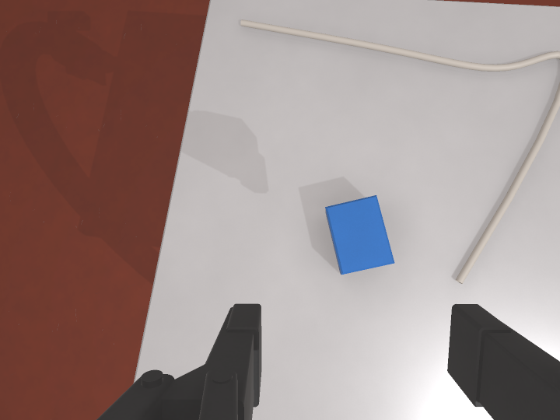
Only counting the approach direction, the block at <358, 235> is forward of the fingertip plane by 12.6 cm.
The hand is nearer to either the spot at <248, 124> or the spot at <414, 305>, and that one is the spot at <414, 305>.
The gap between the jaw tips and the spot at <339, 274> is about 15.5 cm.
The side of the gripper that the block at <358, 235> is on is the right.
